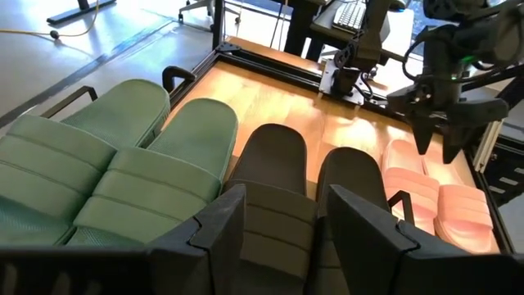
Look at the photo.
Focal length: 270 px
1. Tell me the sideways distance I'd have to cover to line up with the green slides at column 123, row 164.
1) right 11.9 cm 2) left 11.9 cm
2
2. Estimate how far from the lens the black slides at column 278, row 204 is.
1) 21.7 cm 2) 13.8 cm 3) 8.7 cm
1
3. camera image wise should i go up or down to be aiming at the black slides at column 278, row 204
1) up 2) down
2
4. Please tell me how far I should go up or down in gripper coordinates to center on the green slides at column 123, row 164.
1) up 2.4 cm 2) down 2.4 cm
2
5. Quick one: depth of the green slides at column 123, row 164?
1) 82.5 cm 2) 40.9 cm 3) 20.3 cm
3
